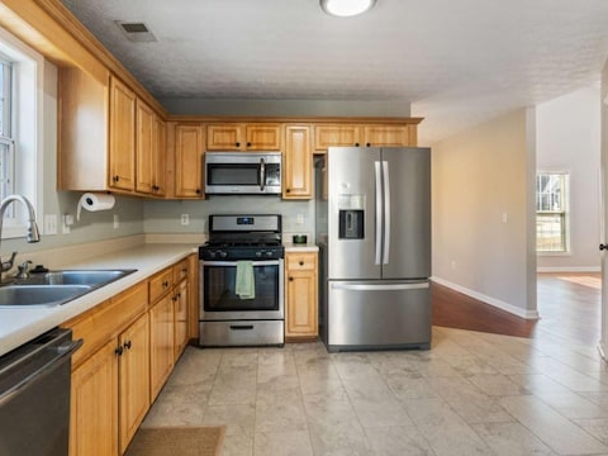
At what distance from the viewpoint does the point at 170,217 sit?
408 centimetres

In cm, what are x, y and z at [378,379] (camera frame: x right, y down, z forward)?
(54, 112, 292)

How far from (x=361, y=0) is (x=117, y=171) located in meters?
1.85

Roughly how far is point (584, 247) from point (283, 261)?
26.1ft

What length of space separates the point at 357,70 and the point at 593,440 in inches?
118

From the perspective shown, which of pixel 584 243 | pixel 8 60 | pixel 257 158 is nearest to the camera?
pixel 8 60

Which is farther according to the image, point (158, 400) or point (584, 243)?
point (584, 243)

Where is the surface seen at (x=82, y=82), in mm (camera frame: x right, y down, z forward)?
(-1377, -902, 2384)

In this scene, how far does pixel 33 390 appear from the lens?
3.29 ft

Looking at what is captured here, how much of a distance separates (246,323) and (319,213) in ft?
4.29

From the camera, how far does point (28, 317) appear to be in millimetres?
1142

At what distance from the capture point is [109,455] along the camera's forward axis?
5.32ft

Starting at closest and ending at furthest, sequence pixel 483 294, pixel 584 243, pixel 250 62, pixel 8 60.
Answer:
pixel 8 60
pixel 250 62
pixel 483 294
pixel 584 243

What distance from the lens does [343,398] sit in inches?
102

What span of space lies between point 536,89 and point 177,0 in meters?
3.55

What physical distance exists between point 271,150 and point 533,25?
89.3 inches

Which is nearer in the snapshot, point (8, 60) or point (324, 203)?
point (8, 60)

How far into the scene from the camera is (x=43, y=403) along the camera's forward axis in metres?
1.05

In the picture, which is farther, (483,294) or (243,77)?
(483,294)

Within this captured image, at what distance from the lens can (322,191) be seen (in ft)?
12.8

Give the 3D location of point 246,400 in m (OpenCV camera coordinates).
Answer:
(-0.38, 1.12, 2.53)

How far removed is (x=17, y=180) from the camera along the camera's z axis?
211cm

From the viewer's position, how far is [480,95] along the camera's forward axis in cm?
425
